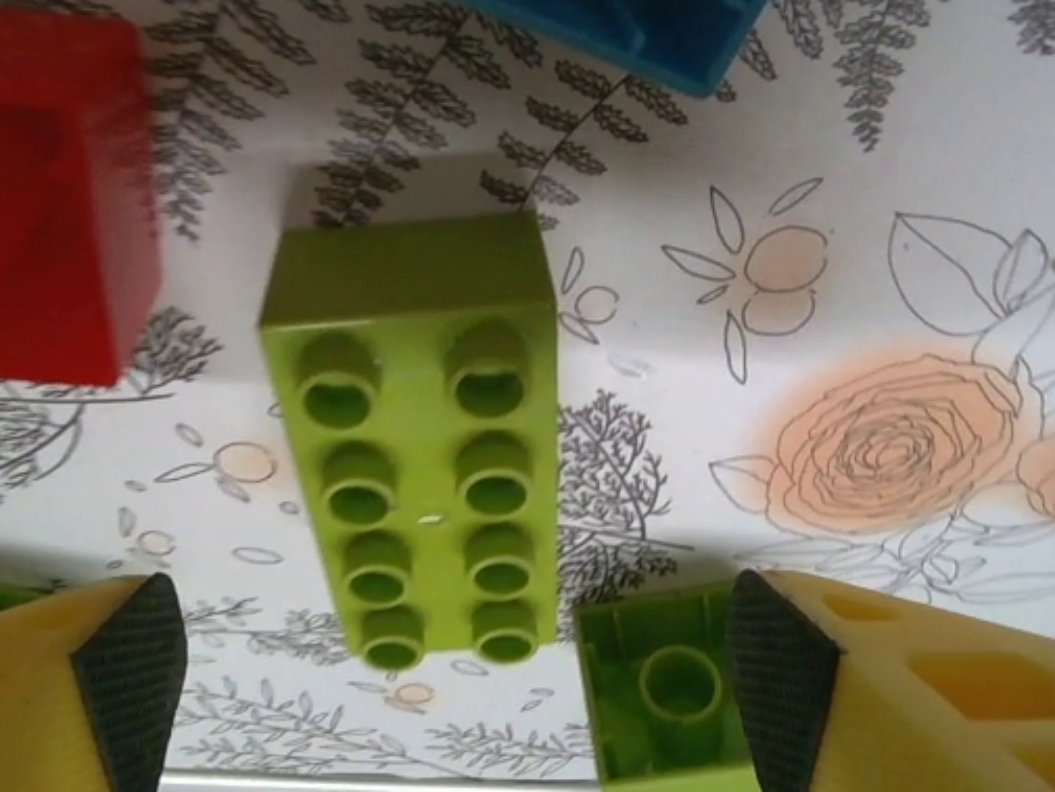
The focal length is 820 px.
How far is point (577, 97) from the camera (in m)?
0.090
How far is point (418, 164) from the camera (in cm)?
9.5
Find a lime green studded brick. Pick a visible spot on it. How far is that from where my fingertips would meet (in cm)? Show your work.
Where the fingertips would meet: at (453, 610), depth: about 9.4 cm
Lime green studded brick: at (410, 333), depth: about 8.6 cm
Forward = object depth - fingertip depth = 8.6 - 9.4 = -0.8 cm
Right of the fingertips: about -0.5 cm
Down from the fingertips: about -3.2 cm
Distance = sqrt(forward^2 + right^2 + down^2) = sqrt((-0.8)^2 + (-0.5)^2 + (-3.2)^2) = 3.3 cm
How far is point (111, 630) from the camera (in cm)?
7.7
